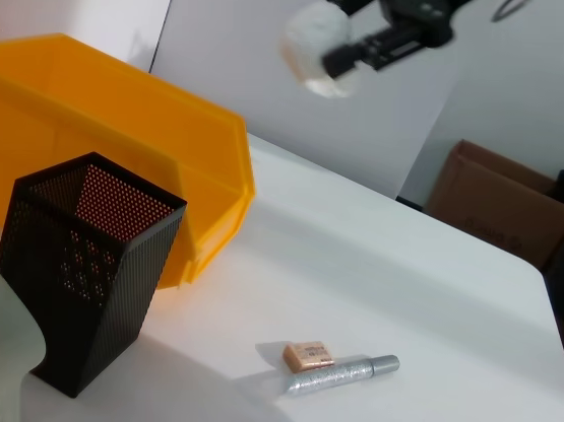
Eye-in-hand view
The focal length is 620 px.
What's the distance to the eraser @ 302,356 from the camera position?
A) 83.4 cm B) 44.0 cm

B

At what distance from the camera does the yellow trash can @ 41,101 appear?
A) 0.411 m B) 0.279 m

A

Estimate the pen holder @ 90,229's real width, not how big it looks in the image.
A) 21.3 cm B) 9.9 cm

B

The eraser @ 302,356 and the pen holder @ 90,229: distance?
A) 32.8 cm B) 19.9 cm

B

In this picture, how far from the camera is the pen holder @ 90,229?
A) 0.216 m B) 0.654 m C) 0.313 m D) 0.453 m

C

